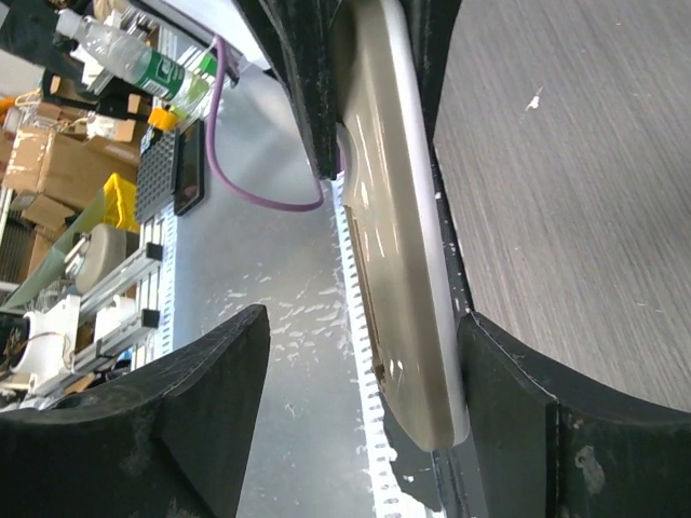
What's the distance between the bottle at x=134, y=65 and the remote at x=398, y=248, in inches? 28.7
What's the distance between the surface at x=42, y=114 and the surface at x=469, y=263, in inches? 147.9
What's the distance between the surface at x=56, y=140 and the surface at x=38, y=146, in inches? 4.5
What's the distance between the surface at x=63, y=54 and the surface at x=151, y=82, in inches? 31.2
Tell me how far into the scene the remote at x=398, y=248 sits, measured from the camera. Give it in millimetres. 123
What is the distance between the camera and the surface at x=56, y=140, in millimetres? 2995
